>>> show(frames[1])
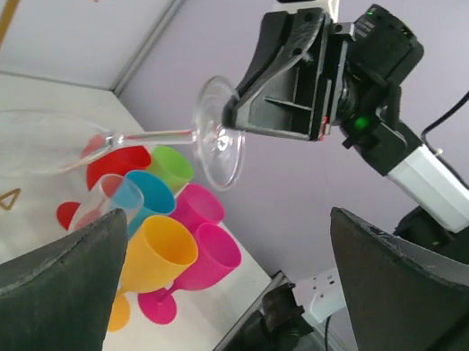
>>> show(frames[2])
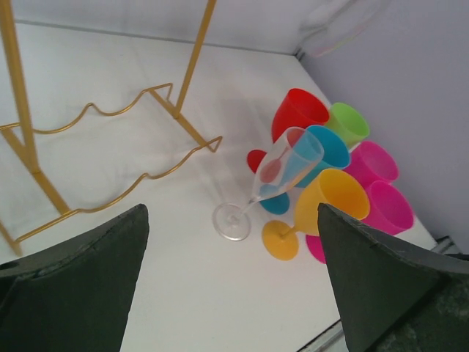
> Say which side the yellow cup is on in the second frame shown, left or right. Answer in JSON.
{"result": "right"}
